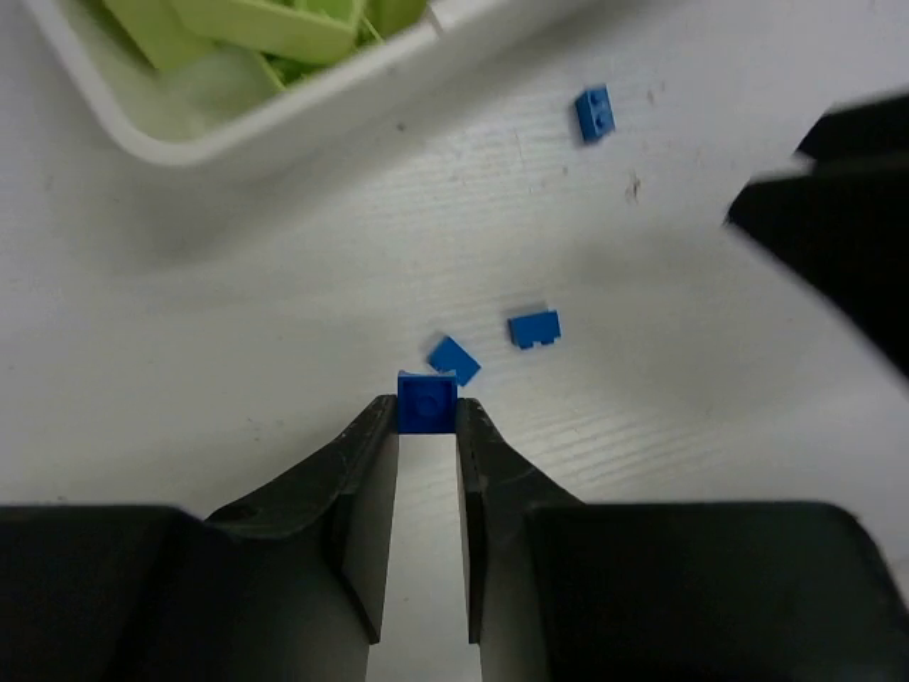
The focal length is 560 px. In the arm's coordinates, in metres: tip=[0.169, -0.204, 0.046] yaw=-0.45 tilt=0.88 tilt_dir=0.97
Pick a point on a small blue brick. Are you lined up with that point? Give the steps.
Small blue brick: pixel (449, 358)
Spot straight below the gripper: (436, 409)
Error right in the image ≈ 0.010 m
Error up in the image ≈ 0.013 m
Image right, in the arm's axes = (cos(yaw), sin(yaw)) = (cos(-0.45), sin(-0.45)) = (0.900, -0.435)
Image up, in the arm's axes = (-sin(yaw), cos(yaw)) = (0.435, 0.900)
Move = error right * image right + error up * image up = 0.010 * (0.900, -0.435) + 0.013 * (0.435, 0.900) = (0.015, 0.007) m
Target = tip + move = (0.169, -0.204) + (0.015, 0.007) = (0.184, -0.197) m
Length of the move = sqrt(0.015^2 + 0.007^2) = 0.017 m
Lined up (within 0.02 m)? 0.017 < 0.02, so yes
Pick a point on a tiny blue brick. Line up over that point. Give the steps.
Tiny blue brick: pixel (428, 398)
Spot straight below the gripper: (436, 409)
Error right in the image ≈ -0.002 m
Error up in the image ≈ 0.005 m
Image right, in the arm's axes = (cos(yaw), sin(yaw)) = (cos(-0.45), sin(-0.45)) = (0.900, -0.435)
Image up, in the arm's axes = (-sin(yaw), cos(yaw)) = (0.435, 0.900)
Move = error right * image right + error up * image up = -0.002 * (0.900, -0.435) + 0.005 * (0.435, 0.900) = (0.000, 0.005) m
Target = tip + move = (0.169, -0.204) + (0.000, 0.005) = (0.169, -0.199) m
Length of the move = sqrt(0.000^2 + 0.005^2) = 0.005 m
Lined up already (within 0.02 m)? 0.005 < 0.02, so yes
